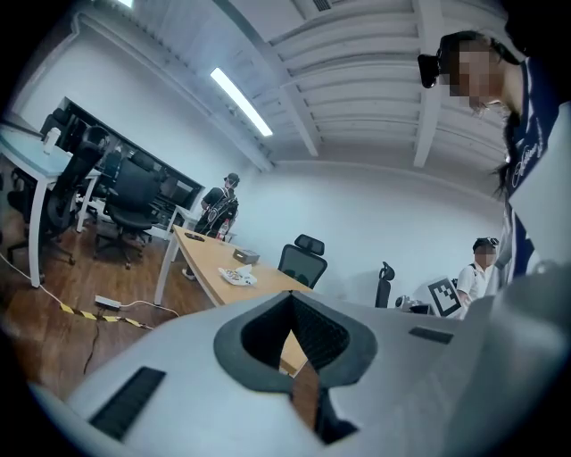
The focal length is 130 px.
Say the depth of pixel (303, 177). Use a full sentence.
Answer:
The distance from the camera to pixel (303, 177) is 2.44 m.
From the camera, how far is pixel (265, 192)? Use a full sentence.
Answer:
The distance from the camera to pixel (265, 192) is 2.80 m.
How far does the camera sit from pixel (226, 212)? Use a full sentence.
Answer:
Relative to the camera, pixel (226, 212) sits at a depth of 1.57 m.
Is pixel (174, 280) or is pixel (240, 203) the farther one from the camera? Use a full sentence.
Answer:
Between pixel (240, 203) and pixel (174, 280), the one that lies farther from the camera is pixel (240, 203).
